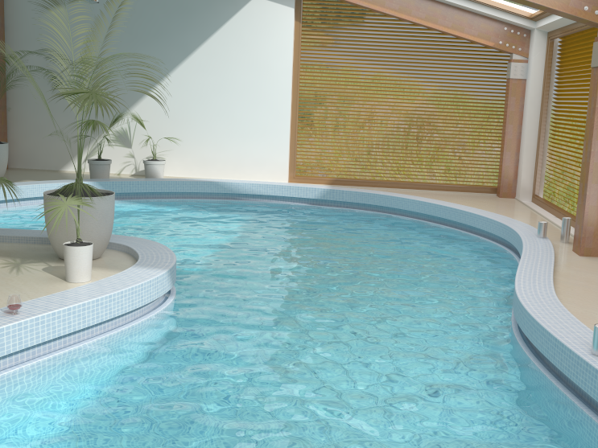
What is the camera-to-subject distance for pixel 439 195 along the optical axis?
43.0 ft

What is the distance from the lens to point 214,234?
9.94 meters

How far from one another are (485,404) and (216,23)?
10.3 meters

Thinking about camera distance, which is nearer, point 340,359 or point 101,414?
point 101,414

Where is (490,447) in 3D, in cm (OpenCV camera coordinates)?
(111, 130, 410)

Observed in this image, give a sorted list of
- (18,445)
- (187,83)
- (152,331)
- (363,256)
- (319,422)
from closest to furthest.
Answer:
1. (18,445)
2. (319,422)
3. (152,331)
4. (363,256)
5. (187,83)

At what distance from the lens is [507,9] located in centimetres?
1207

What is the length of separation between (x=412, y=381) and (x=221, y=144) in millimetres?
9358

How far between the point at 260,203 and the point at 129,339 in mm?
7364

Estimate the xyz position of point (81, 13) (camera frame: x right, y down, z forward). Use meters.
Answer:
(-4.03, -3.93, 13.52)

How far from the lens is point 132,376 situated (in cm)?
499

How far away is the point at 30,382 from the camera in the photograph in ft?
15.9

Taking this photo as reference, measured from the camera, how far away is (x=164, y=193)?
12.9 metres

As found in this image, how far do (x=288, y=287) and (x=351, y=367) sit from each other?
2218 millimetres

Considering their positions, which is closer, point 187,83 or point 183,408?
point 183,408

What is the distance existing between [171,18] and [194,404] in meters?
10.3

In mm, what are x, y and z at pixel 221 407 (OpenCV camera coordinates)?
(-482, 1152, 4538)

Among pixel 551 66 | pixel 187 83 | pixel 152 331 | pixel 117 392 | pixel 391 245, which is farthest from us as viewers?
pixel 187 83

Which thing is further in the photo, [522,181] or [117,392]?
[522,181]

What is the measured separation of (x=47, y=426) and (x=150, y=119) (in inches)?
398

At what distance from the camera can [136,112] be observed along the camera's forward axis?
1353 centimetres

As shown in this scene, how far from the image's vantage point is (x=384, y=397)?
4.75 metres

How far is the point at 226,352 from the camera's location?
5485 millimetres
